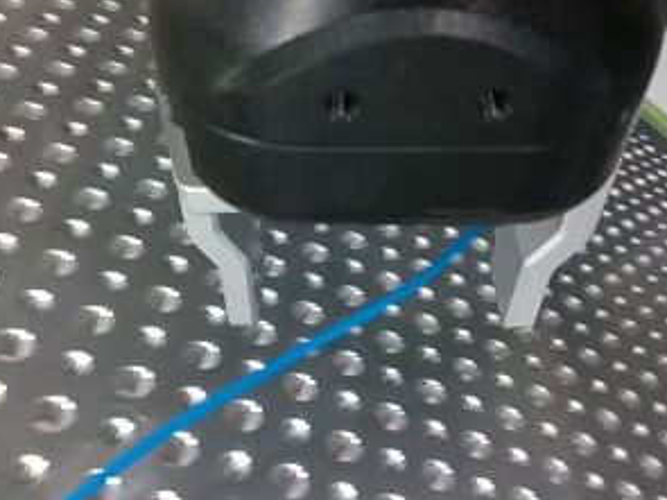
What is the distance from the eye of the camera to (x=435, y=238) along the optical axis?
0.267 m

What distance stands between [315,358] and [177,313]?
41 mm

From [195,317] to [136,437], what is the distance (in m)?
0.040

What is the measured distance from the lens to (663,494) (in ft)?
0.729

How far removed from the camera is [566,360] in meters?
0.249

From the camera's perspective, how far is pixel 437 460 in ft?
0.622

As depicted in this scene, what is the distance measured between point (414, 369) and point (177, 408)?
78mm

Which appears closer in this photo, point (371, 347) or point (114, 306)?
point (114, 306)

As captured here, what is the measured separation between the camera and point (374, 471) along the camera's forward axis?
177 millimetres

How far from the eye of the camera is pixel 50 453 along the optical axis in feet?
0.471

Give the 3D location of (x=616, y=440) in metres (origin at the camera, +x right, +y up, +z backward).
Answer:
(0.095, -0.064, -0.231)

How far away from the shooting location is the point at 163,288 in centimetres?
18.9

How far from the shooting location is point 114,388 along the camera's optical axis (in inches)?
6.34

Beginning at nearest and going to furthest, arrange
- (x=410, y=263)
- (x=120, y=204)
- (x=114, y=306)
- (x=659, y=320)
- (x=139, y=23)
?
1. (x=114, y=306)
2. (x=120, y=204)
3. (x=410, y=263)
4. (x=139, y=23)
5. (x=659, y=320)

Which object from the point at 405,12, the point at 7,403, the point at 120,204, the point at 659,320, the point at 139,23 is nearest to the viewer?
the point at 405,12

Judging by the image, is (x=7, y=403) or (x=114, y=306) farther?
(x=114, y=306)

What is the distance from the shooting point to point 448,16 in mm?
71

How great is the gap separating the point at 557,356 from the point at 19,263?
0.593 feet

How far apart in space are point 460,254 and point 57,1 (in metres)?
0.181

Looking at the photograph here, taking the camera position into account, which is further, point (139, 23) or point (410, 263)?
point (139, 23)

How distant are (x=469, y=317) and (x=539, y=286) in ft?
0.299

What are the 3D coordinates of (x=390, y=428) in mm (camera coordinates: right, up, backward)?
(16, -50, -190)

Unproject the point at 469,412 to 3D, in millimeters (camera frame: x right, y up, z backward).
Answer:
(41, -50, -208)
